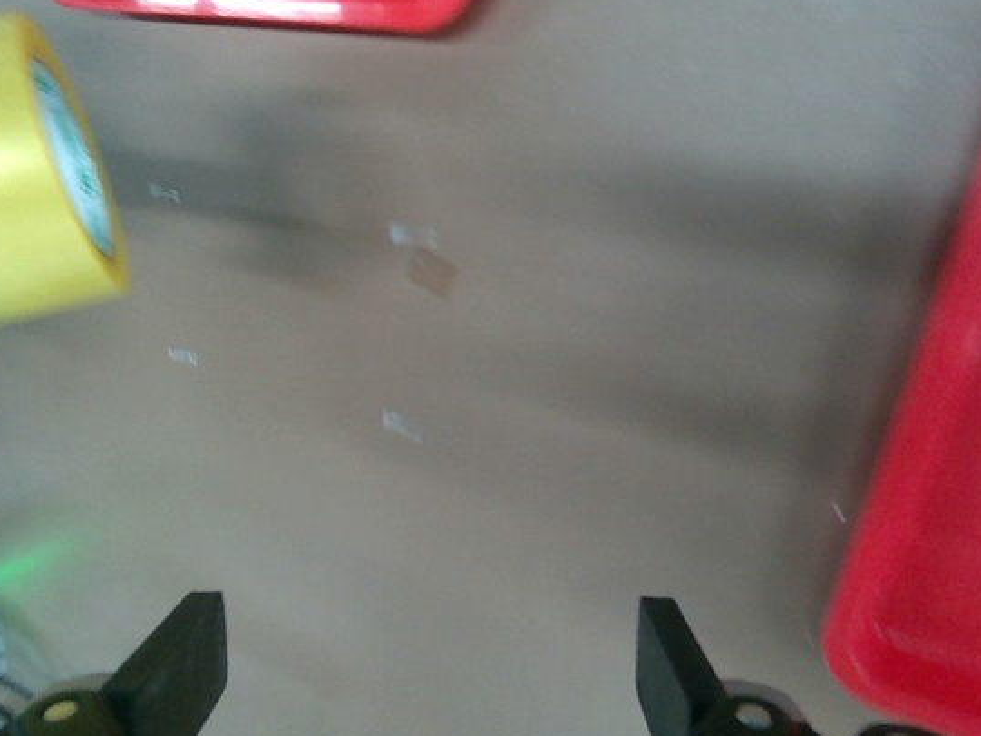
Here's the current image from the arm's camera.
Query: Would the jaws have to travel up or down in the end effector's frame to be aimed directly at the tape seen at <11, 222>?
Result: up
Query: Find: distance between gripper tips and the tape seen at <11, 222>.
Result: 22.9 centimeters
